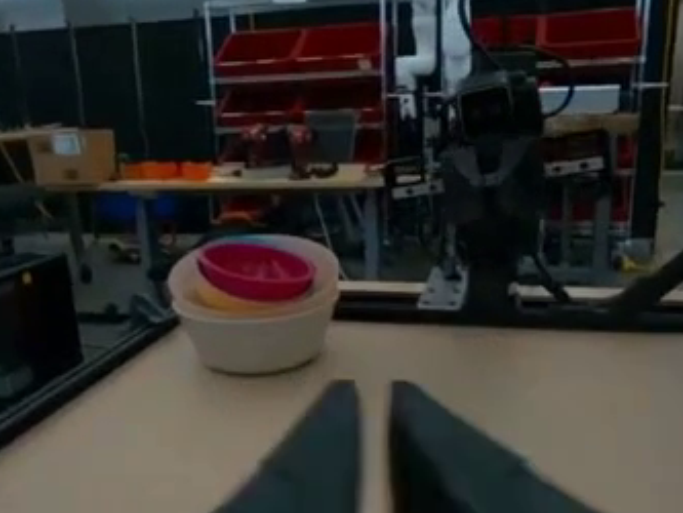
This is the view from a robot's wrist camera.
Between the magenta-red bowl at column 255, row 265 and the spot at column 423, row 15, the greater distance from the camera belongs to the spot at column 423, row 15.
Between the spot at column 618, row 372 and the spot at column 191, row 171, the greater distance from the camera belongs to the spot at column 191, row 171.
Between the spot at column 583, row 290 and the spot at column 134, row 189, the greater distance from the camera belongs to the spot at column 134, row 189.
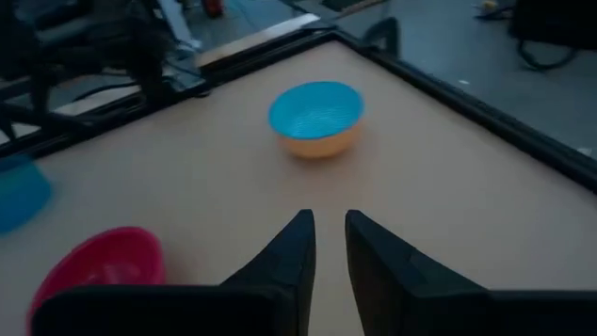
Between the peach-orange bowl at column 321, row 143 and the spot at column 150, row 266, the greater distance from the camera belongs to the peach-orange bowl at column 321, row 143.
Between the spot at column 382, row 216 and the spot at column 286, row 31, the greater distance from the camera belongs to the spot at column 286, row 31.
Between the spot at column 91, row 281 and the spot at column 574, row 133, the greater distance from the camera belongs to the spot at column 574, row 133.
